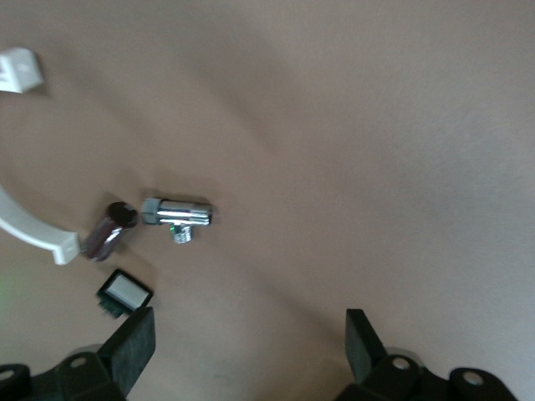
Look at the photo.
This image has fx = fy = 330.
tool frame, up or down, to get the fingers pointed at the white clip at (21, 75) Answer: up
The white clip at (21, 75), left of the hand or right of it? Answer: left
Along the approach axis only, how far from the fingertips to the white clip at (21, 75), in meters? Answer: 0.087 m
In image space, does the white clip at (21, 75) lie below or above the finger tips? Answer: above
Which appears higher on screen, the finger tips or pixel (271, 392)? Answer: the finger tips
